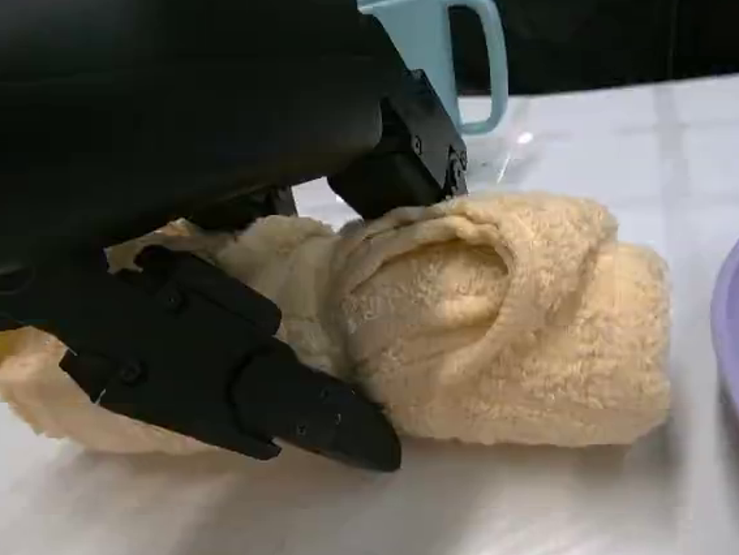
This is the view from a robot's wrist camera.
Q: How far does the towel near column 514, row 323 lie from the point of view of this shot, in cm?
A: 10.1 cm.
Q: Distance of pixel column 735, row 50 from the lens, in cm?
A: 60.9 cm.
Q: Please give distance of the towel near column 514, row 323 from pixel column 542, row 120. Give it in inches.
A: 11.2 in.
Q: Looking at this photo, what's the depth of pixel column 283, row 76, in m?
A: 0.072 m.
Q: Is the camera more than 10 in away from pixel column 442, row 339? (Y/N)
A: N.
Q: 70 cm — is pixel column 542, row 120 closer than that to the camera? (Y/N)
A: Y.
